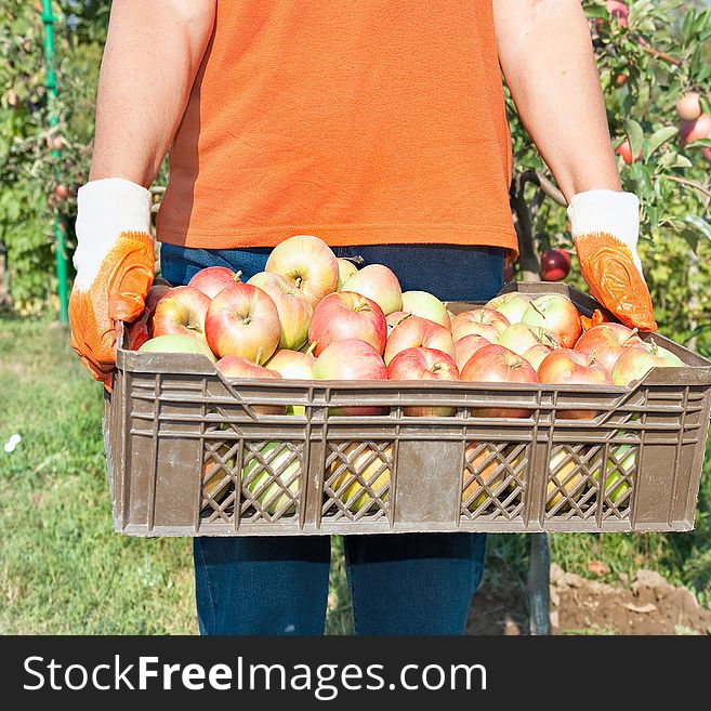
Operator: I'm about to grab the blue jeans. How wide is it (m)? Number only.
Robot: 0.45
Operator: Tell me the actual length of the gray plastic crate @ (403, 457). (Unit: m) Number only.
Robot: 0.57
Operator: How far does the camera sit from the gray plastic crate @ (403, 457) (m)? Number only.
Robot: 1.50
